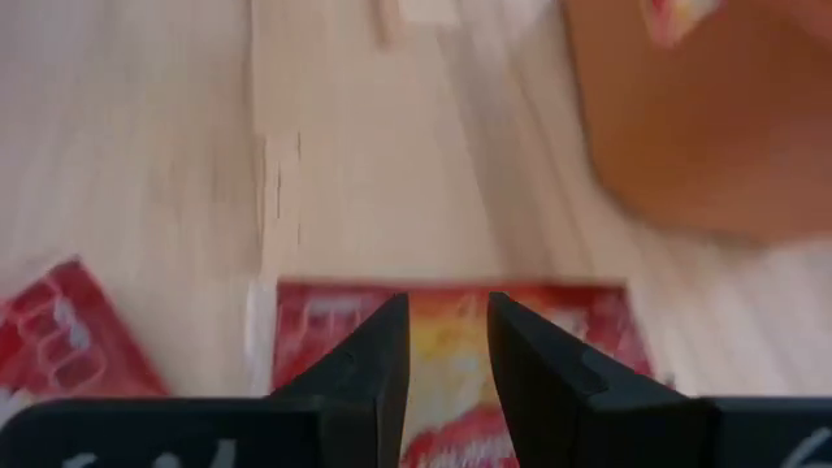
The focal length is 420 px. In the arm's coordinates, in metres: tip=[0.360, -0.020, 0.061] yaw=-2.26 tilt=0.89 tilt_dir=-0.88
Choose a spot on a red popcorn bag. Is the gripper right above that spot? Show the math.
Red popcorn bag: pixel (70, 352)
Going straight down, the gripper lands at: (399, 368)
Error right in the picture ≈ -0.111 m
Error up in the picture ≈ -0.003 m
Picture right, in the arm's axes = (cos(yaw), sin(yaw)) = (cos(-2.26), sin(-2.26)) = (-0.636, -0.772)
Picture up, in the arm's axes = (-sin(yaw), cos(yaw)) = (0.772, -0.636)
Move = error right · picture right + error up · picture up = -0.111 · (-0.636, -0.772) + (-0.003) · (0.772, -0.636) = (0.068, 0.088) m
New position = tip + move = (0.360, -0.020) + (0.068, 0.088) = (0.428, 0.068) m
Length of the move = √(0.068² + 0.088²) = 0.111 m
Lined up (within 0.02 m)? 0.111 ≥ 0.02, so no
